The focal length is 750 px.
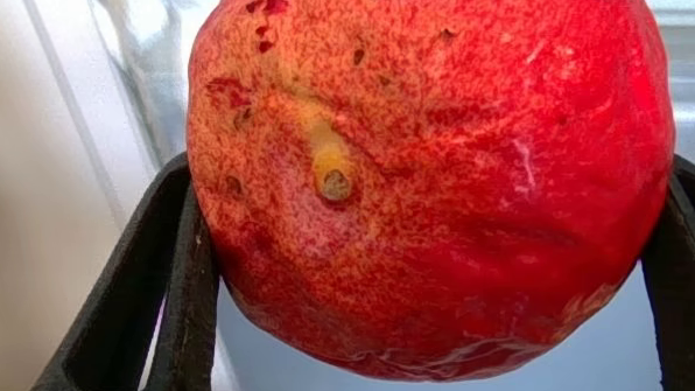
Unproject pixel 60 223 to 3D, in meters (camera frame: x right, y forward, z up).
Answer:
(-0.304, 0.812, -0.028)

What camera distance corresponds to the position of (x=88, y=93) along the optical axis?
0.671 m

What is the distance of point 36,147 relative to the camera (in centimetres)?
72.9

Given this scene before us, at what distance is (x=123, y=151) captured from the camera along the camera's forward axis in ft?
2.374

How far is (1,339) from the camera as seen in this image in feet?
3.298

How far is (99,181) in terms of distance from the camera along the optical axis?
2.488 feet

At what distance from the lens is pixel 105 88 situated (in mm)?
664

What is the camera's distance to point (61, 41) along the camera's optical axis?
0.630m

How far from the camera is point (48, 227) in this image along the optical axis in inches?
32.13

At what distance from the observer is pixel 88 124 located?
0.699 meters
